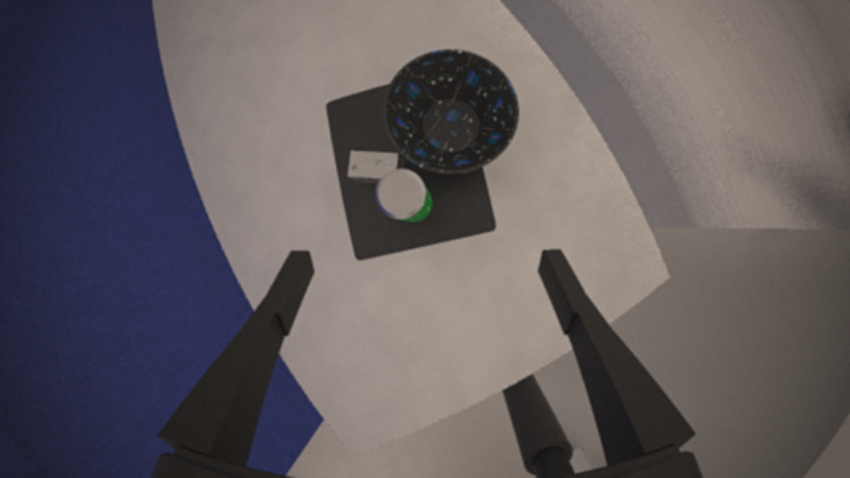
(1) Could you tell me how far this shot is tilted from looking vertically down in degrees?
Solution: 5°
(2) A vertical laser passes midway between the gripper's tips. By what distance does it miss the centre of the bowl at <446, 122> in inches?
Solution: 6.6 inches
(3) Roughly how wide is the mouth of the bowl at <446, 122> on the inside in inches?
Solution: 6.5 inches
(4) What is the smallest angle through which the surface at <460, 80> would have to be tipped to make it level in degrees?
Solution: 59°
